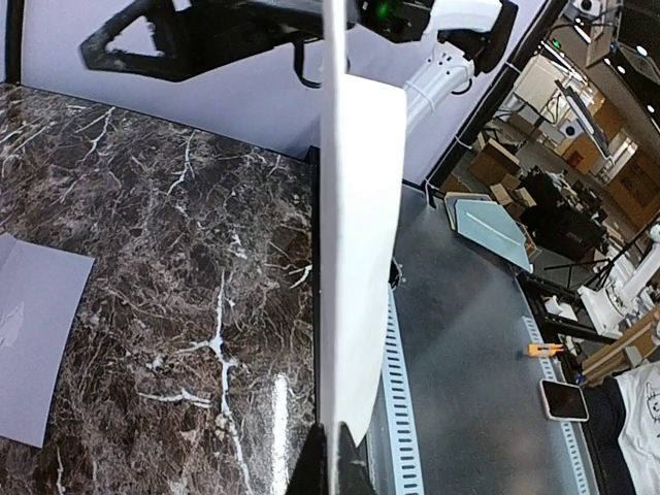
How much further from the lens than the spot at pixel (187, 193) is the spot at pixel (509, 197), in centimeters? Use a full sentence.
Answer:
From the viewpoint, the spot at pixel (509, 197) is farther than the spot at pixel (187, 193) by approximately 266.2 cm.
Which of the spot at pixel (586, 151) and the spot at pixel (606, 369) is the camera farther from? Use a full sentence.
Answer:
Between the spot at pixel (586, 151) and the spot at pixel (606, 369), the one lying at greater depth is the spot at pixel (586, 151).
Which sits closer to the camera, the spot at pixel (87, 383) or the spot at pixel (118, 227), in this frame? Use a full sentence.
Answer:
Out of the spot at pixel (87, 383) and the spot at pixel (118, 227), closest to the camera is the spot at pixel (87, 383).
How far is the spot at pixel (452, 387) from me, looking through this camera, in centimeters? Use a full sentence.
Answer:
The spot at pixel (452, 387) lies at roughly 43.8 cm from the camera.
